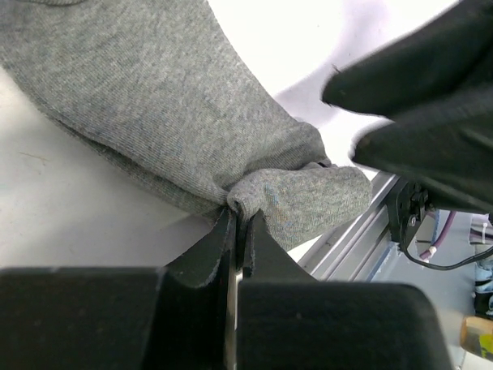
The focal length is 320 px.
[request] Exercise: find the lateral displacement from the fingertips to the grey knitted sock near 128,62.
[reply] 4.3 cm left
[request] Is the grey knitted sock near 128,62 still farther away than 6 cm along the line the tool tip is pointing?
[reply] nope
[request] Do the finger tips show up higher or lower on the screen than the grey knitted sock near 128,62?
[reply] lower
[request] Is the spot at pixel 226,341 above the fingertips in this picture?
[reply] nope
